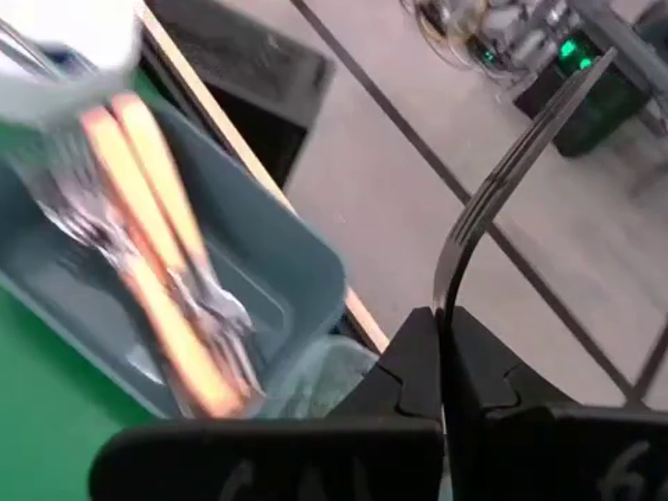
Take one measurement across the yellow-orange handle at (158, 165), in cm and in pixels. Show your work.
Actual size ~ 13.3 cm
Edges: (124, 94), (210, 272)
Size in pixels = sqrt((210 - 124)**2 + (272 - 94)**2) = 198 px
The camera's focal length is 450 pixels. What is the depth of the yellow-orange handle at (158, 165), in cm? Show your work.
Distance from the camera = focal length * actual size / size in pixels = 450 * 13.3 / 198 = 30.2 cm
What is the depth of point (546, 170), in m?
2.317
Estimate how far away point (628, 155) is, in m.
2.869
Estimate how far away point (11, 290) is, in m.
0.242
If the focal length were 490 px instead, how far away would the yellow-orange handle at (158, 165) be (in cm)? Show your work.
Distance from the camera = focal length * actual size / size in pixels = 490 * 13.3 / 198 = 32.9 cm
